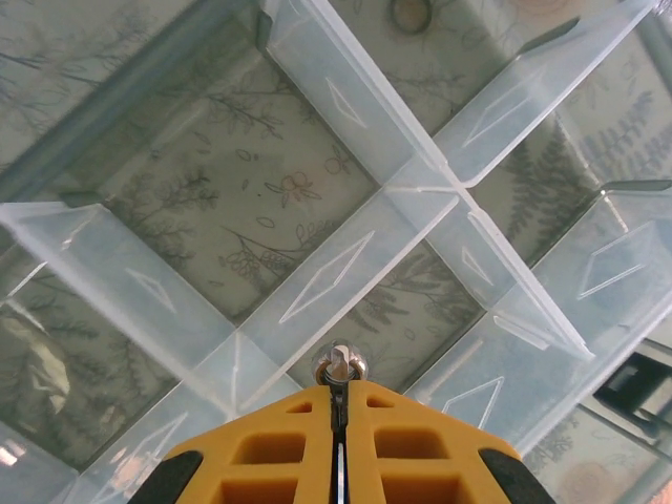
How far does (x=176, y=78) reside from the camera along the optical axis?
5.11 inches

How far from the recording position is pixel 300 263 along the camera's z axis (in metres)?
0.148

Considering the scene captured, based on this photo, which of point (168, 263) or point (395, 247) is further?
point (168, 263)

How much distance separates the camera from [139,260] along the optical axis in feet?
0.385

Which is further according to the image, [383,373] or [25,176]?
[383,373]

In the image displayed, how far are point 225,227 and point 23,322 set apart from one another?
71 millimetres

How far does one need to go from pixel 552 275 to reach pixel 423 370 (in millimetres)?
61

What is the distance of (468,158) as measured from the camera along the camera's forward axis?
10.9 centimetres

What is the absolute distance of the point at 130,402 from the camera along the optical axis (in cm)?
14.3

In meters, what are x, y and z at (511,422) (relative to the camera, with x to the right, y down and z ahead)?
(0.052, 0.049, 0.117)

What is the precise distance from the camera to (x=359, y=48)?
87mm

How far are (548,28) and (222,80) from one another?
4.85 inches

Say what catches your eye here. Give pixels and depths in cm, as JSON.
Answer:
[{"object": "small silver round-headed fastener", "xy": [338, 365], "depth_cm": 9.0}, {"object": "translucent grey plastic organiser box", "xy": [347, 267], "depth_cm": 11.3}]

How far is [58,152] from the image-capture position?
12.6cm

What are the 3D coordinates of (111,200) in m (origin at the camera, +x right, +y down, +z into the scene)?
(-0.071, -0.017, 0.132)

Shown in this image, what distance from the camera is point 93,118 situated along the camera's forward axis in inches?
4.97

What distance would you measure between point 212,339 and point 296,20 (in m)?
0.087
